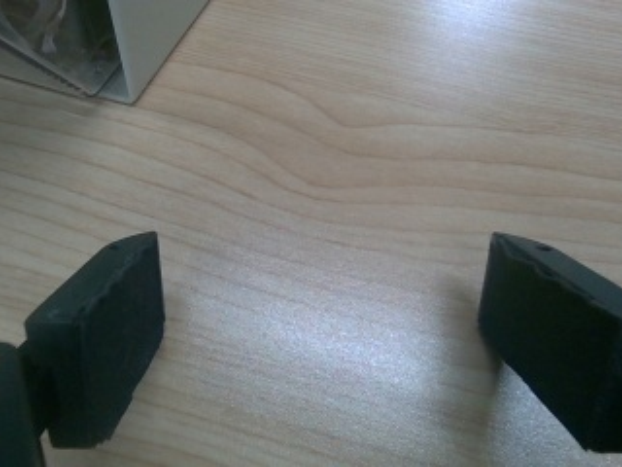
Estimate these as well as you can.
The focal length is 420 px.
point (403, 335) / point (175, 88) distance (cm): 10.7
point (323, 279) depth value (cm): 11.1
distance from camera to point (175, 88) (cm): 14.0
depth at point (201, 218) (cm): 11.8
